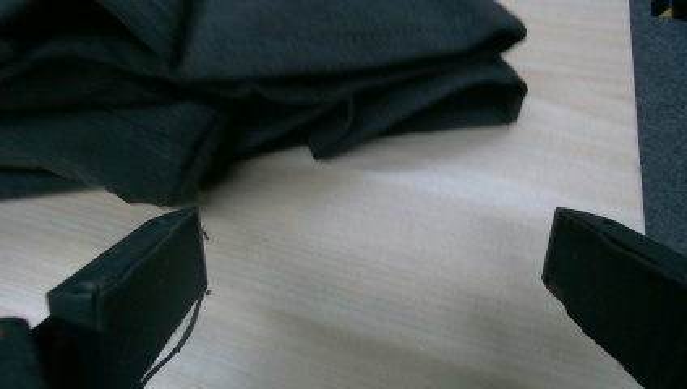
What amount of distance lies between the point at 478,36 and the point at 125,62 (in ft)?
0.381

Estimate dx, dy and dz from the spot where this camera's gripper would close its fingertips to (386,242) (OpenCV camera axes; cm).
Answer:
(0.7, 1.1, 1.9)

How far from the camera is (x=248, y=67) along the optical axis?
0.111m

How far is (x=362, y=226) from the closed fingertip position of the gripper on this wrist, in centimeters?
2.4

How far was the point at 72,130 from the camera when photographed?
0.123m

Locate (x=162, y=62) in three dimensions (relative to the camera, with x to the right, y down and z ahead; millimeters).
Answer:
(-55, -40, 107)

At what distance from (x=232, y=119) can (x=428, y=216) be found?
84 millimetres

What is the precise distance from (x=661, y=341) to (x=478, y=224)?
0.235 ft

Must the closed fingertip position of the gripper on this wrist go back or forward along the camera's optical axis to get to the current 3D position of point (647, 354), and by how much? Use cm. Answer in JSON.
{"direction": "back", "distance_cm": 4.8}

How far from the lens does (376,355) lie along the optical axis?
11.6cm

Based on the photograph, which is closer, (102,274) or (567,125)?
(102,274)

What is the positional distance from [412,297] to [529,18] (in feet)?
0.490

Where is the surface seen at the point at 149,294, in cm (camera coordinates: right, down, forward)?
(-3.4, 1.8, 6.2)

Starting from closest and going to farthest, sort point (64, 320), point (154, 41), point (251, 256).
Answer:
1. point (64, 320)
2. point (154, 41)
3. point (251, 256)

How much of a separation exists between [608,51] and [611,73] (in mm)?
14

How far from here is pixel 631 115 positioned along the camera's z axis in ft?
0.479

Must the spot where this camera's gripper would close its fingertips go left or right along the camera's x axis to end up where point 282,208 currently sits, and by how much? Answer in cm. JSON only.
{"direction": "left", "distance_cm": 3.3}

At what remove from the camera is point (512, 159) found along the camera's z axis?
0.142 metres

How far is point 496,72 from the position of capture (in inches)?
4.98

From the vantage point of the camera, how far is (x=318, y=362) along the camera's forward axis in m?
0.116

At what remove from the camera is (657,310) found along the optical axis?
2.45 inches

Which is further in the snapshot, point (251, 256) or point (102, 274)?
point (251, 256)

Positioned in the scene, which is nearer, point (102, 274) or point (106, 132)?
point (102, 274)

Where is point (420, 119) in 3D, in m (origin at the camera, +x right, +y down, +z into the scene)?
(0.033, -0.032, 0.150)

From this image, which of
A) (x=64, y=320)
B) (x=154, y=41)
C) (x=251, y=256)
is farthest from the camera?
(x=251, y=256)

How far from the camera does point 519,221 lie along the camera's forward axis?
13.1cm

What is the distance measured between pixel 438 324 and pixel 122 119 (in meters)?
0.131
